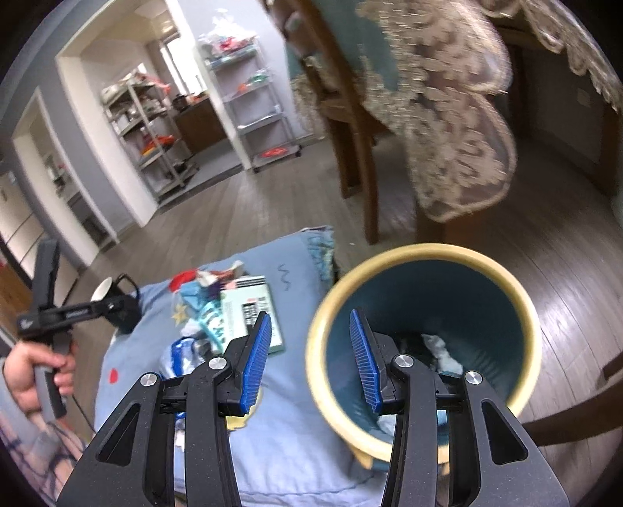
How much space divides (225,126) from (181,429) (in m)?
1.724

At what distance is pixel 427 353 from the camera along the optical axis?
1.283ft

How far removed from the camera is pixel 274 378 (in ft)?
0.843

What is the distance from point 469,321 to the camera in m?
0.302

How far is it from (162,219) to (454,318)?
6.667 ft

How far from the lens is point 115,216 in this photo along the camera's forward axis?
1.671m

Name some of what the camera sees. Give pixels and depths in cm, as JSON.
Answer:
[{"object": "bin", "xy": [502, 281], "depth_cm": 21.6}]

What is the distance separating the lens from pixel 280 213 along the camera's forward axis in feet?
3.359

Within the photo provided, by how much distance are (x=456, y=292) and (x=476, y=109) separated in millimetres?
239

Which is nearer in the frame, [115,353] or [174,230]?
[115,353]

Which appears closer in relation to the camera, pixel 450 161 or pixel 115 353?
pixel 450 161

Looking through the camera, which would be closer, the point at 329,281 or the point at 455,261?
the point at 455,261

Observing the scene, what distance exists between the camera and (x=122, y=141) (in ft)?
5.103

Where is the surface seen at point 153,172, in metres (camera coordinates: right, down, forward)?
(-1.723, -0.926, 2.067)

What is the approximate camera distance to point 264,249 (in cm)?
44.8

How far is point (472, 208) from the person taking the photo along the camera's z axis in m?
0.244

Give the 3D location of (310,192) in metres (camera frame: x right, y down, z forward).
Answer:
(-0.009, -0.297, 1.069)

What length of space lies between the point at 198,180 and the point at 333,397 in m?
2.316
